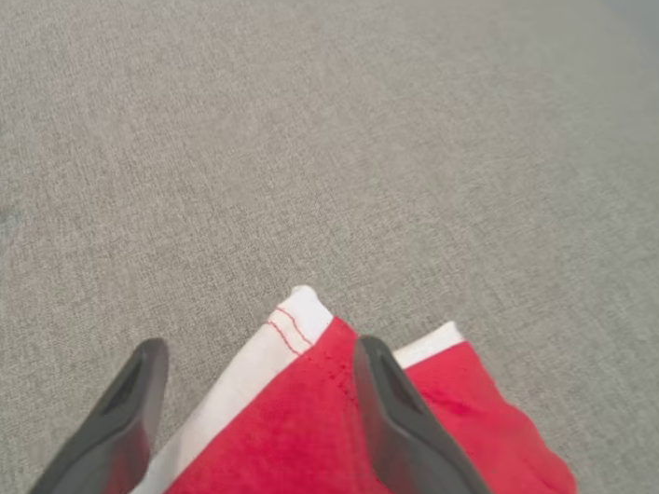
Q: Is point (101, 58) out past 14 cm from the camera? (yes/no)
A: Yes.
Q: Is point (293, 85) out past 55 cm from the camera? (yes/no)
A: No.
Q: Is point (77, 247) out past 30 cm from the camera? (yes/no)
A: No.
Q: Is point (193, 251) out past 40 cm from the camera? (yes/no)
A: No.
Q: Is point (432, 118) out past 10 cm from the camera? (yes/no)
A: Yes.
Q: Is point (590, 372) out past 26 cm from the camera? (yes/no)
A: No.
